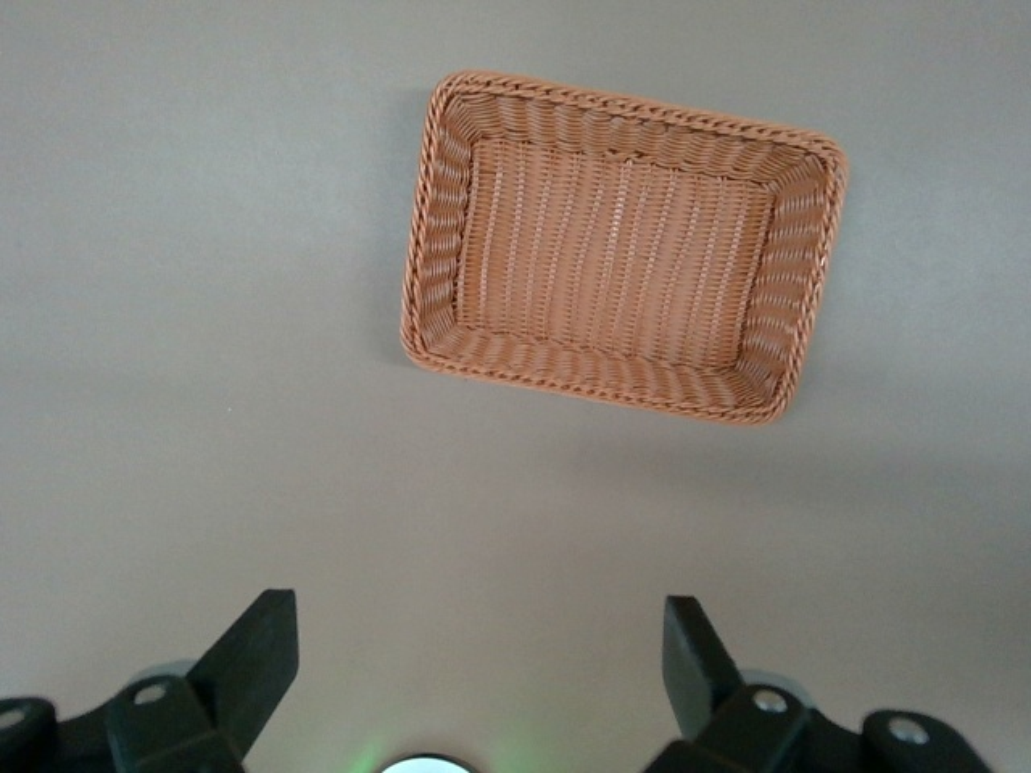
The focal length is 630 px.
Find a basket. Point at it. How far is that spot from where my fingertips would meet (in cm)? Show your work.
Where the fingertips would meet: pixel (481, 629), depth ≈ 16.4 cm
Basket: pixel (614, 248), depth ≈ 57.3 cm
Forward = object depth - fingertip depth = 57.3 - 16.4 = 40.9 cm
Right of the fingertips ≈ 9.7 cm
Down from the fingertips ≈ -19.5 cm
Distance = sqrt(forward^2 + right^2 + down^2) = sqrt(40.9^2 + 9.7^2 + (-19.5)^2) = 46.3 cm
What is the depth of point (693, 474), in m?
0.619
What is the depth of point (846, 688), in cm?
66.4
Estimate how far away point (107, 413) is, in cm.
61.7
